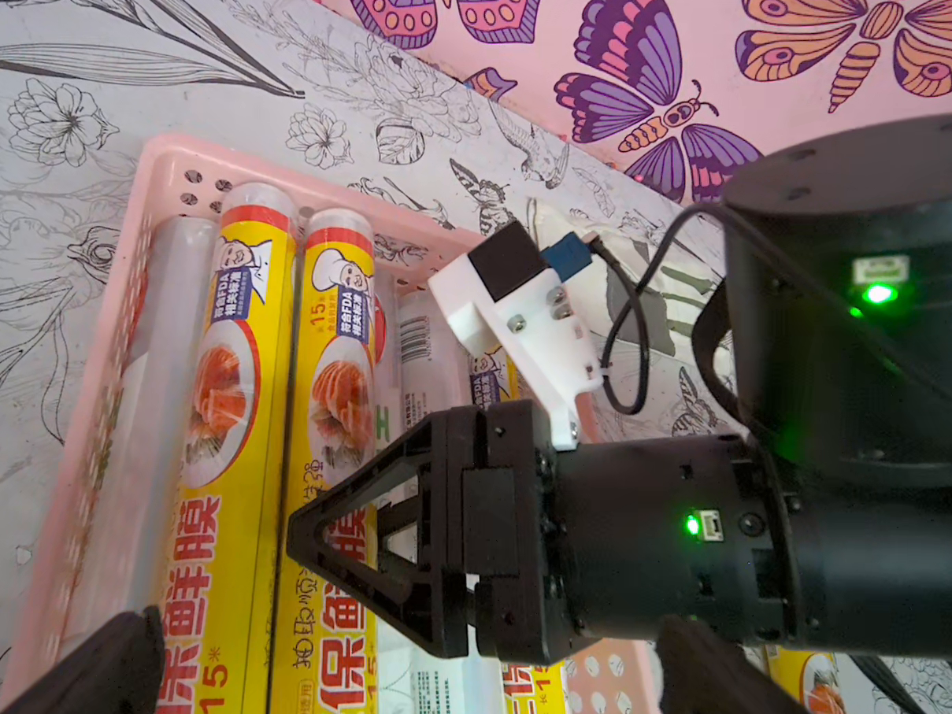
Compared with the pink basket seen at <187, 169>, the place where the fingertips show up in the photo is lower.
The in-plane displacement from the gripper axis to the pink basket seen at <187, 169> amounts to 0.110 m left and 0.043 m up.
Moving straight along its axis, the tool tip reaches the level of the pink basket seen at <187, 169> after 0.207 m.
